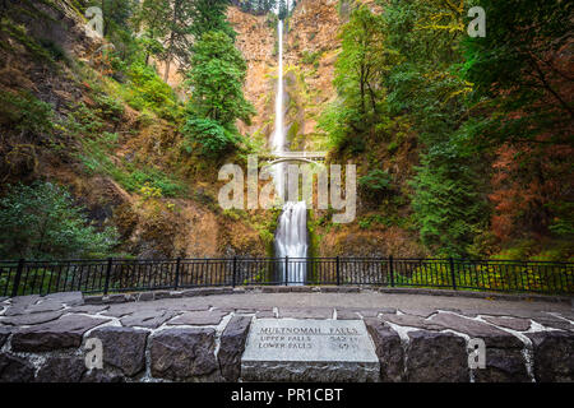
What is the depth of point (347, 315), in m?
3.034
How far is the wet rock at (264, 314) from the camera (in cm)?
297.9
